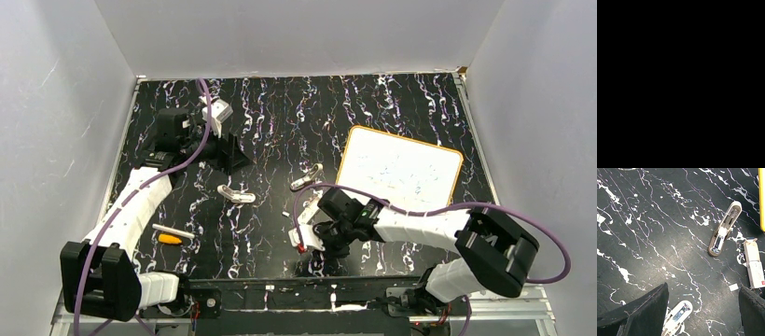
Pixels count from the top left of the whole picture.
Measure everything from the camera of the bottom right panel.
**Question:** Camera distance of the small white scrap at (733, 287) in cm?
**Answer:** 35.2

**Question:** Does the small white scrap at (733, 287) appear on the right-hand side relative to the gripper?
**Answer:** yes

